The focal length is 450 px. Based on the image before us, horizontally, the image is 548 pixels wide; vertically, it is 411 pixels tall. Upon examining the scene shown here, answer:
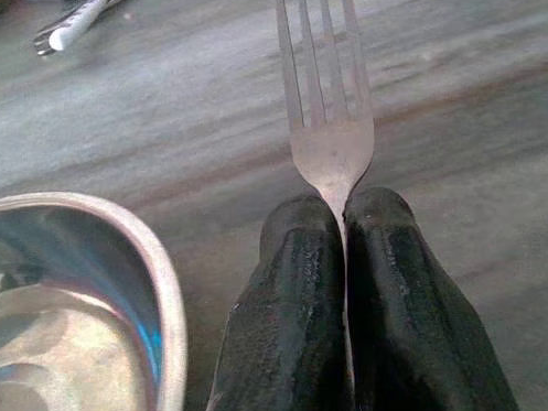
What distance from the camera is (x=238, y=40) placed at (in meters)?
0.234

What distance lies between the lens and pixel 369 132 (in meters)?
0.130

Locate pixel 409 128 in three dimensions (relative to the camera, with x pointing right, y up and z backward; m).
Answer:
(0.046, 0.027, -0.150)

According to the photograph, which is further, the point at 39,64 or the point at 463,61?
the point at 39,64

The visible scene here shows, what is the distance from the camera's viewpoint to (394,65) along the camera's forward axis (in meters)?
0.179

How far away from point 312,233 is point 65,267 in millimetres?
89

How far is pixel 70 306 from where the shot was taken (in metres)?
0.137

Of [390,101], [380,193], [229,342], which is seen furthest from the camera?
[390,101]

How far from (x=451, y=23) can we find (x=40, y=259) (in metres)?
0.182

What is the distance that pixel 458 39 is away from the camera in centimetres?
17.9

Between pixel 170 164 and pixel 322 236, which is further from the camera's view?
pixel 170 164

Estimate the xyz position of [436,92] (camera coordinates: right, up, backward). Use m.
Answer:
(0.060, 0.042, -0.160)

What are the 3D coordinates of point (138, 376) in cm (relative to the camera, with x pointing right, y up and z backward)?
(-3.6, -4.5, -12.2)

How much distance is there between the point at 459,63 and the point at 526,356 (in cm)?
11.6

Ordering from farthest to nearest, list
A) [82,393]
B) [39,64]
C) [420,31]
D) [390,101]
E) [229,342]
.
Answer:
[39,64] > [420,31] > [390,101] > [82,393] > [229,342]

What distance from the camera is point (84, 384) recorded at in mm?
126

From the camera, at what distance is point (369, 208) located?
0.286 ft

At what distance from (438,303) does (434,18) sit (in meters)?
0.173

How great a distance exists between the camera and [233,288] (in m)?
0.128

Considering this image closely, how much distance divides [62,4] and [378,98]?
1.023 ft

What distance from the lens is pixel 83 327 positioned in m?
0.134

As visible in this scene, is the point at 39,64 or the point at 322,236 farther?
the point at 39,64
